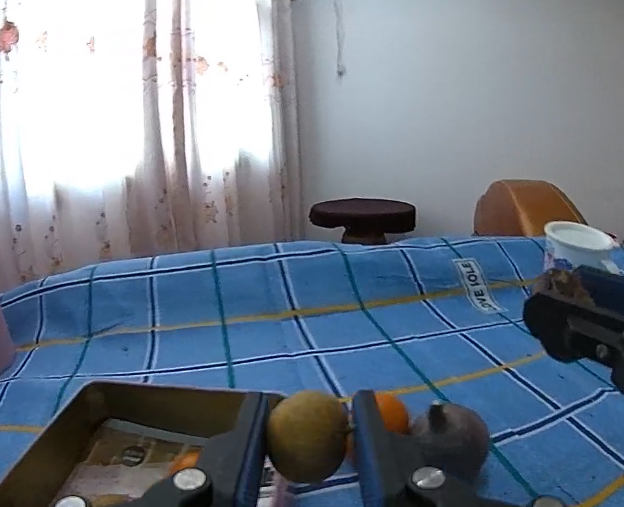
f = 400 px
Is the spot at 203,87 farther from the camera than the spot at 219,321, or is it the other way around?
Answer: spot at 203,87
When you look at this picture and think about how far things are from the camera, which would you say is nearer, the spot at 236,144 or the spot at 399,176?
Answer: spot at 236,144
Where along the depth axis is the spot at 32,62, counting from the camera (cm)? Digits only.
Answer: 84
Tell which is farther away: the spot at 439,213 or the spot at 245,49.
Answer: spot at 439,213
